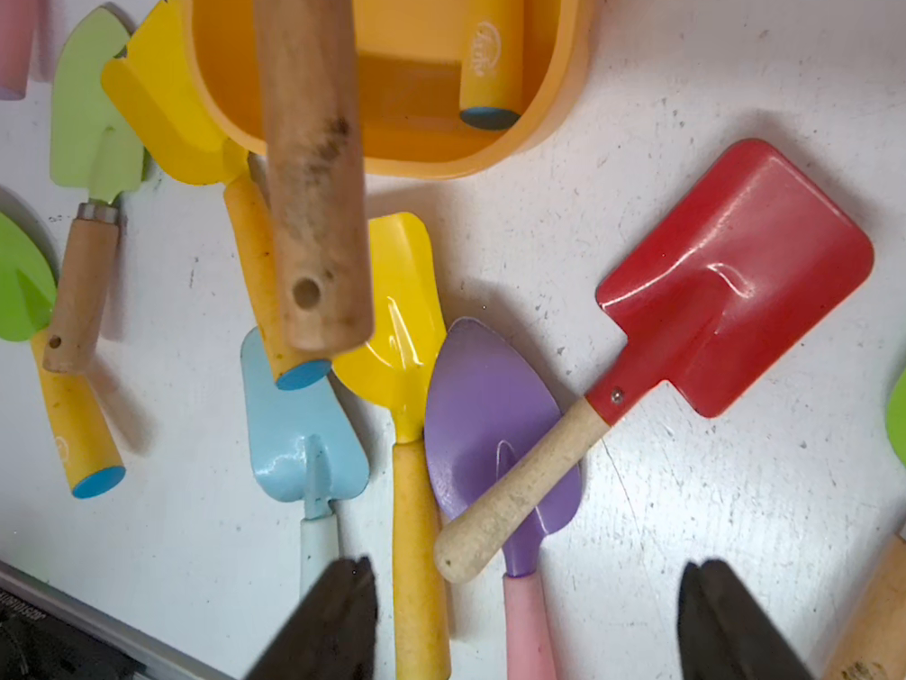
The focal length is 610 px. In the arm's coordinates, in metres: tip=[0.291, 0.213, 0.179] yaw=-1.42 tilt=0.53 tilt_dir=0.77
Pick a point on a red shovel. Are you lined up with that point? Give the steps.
Red shovel: pixel (733, 274)
Going straight down, the gripper lands at: (671, 368)
Offset right in the image ≈ 0.023 m
Offset up in the image ≈ 0.037 m
Image right, in the arm's axes = (cos(yaw), sin(yaw)) = (cos(-1.42), sin(-1.42)) = (0.150, -0.989)
Image up, in the arm's axes = (-sin(yaw), cos(yaw)) = (0.989, 0.150)
Move = offset right · image right + offset up · image up = 0.023 · (0.150, -0.989) + 0.037 · (0.989, 0.150) = (0.040, -0.017) m
Target = tip + move = (0.291, 0.213) + (0.040, -0.017) = (0.331, 0.196) m
Distance to move = √(0.040² + (-0.017)²) = 0.043 m
Lined up (within 0.02 m)? 0.043 ≥ 0.02, so no
